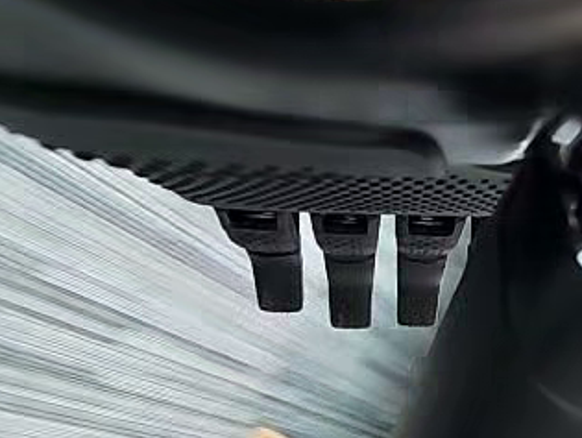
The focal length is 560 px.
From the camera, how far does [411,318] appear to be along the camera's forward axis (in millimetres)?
181

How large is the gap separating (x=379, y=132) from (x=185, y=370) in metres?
0.76

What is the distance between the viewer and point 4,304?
61.9cm

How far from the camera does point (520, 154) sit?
2.49 inches

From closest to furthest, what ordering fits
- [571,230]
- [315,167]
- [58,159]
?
[571,230], [315,167], [58,159]

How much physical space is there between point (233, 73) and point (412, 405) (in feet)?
0.14

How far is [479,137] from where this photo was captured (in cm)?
6.1

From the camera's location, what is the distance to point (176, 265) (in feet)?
2.42

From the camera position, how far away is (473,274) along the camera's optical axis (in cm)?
6.3

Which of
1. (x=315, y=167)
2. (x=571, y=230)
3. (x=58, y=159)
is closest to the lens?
(x=571, y=230)

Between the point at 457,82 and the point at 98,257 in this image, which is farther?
the point at 98,257

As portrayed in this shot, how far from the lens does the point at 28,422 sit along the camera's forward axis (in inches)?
25.75

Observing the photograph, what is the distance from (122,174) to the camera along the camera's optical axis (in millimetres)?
672

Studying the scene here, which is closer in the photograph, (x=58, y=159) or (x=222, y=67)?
(x=222, y=67)

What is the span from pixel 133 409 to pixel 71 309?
161mm

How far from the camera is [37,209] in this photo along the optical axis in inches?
24.57

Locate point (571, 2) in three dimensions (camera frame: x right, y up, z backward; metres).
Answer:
(0.024, 0.018, -0.047)

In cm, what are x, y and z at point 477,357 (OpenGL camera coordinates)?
(2.0, -1.5, -5.8)

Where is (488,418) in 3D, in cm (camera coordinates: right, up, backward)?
(2.1, -2.1, -5.5)

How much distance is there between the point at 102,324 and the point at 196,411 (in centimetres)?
19.6

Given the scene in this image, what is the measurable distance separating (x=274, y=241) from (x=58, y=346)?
0.57 meters

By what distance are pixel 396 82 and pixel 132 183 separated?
2.131 ft

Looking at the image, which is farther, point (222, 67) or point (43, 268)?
point (43, 268)
